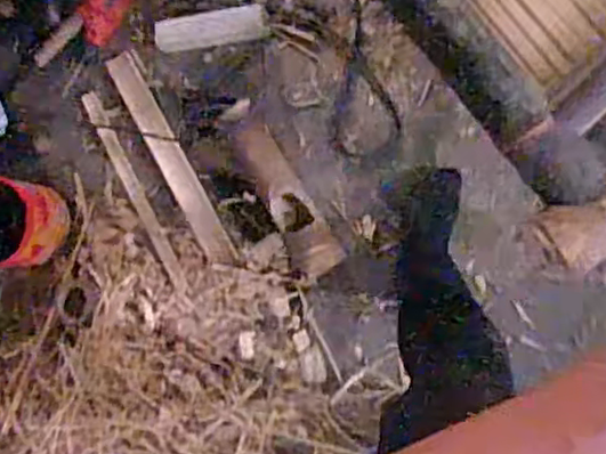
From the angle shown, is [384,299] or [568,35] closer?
[568,35]

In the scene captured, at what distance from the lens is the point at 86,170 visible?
4.091ft

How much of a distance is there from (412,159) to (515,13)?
44.8 cm

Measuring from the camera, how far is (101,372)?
120.1 cm

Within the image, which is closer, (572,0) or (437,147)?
(572,0)

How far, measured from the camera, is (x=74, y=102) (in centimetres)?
124.3

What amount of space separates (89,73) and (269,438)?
675mm

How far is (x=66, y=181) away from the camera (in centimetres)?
124.1

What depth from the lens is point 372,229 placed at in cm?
122.2

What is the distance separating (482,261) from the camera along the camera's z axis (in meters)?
1.201

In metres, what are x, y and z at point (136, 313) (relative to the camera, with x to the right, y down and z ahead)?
(-0.281, 0.143, 1.236)

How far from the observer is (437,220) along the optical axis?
1.198 meters

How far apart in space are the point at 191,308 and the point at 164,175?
0.744 feet

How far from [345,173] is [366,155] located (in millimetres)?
45

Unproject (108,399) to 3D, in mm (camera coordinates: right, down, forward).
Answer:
(-318, 279, 1201)

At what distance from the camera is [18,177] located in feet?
4.043

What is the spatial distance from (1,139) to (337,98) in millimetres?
580

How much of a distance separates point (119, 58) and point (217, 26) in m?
0.176

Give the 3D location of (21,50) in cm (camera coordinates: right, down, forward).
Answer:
(-48.5, -30.1, 123.6)

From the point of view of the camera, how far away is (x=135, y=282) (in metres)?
1.245

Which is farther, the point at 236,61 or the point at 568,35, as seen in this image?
the point at 236,61
